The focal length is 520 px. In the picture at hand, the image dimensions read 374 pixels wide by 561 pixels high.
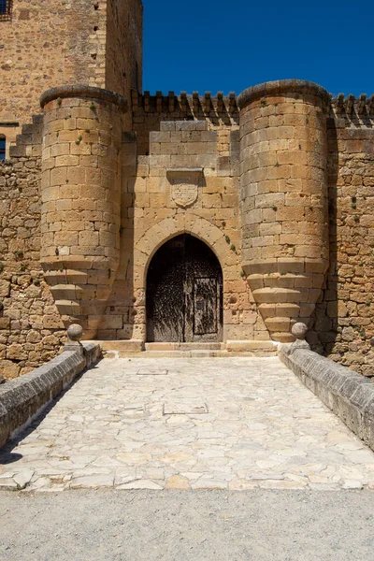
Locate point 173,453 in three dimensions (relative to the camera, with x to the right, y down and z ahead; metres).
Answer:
(-0.11, 1.42, 4.31)

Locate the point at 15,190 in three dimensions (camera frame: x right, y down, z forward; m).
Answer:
(-3.41, -1.79, 10.43)

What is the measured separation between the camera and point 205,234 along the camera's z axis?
404 inches

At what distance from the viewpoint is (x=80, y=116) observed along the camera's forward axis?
31.5 feet

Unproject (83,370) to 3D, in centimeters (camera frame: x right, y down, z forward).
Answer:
(-162, 142, 823)

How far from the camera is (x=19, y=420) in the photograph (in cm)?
479

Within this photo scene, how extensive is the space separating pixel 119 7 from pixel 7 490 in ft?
53.3

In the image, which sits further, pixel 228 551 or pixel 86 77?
pixel 86 77

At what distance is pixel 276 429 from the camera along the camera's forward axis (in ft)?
16.4

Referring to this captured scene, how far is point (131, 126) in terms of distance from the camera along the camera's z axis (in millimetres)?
17703

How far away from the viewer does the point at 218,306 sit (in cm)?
1076

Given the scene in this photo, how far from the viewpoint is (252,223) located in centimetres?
967

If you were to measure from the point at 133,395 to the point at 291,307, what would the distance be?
4094mm

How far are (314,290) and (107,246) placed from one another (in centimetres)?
391

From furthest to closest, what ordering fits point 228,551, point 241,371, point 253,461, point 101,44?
point 101,44
point 241,371
point 253,461
point 228,551

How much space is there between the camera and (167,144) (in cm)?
1039

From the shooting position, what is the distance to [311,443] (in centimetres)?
454

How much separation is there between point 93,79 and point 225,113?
4.84 m

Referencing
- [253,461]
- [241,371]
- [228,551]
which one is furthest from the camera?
[241,371]

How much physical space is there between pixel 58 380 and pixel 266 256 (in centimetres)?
463

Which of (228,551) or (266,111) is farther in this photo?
(266,111)

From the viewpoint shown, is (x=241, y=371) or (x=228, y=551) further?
(x=241, y=371)

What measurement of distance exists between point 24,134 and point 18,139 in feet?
0.58
